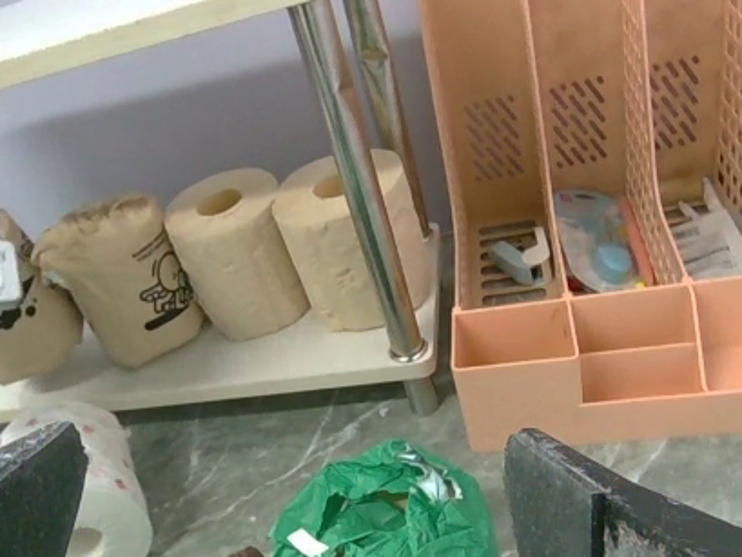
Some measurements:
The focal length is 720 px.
fingertip approach offset of the printed tan roll seen at [220, 222]: 365 mm
fingertip approach offset of the silver shelf leg seen at [312, 19]: 309 mm
left/right shift for the printed tan roll seen at [220, 222]: left: 79 mm
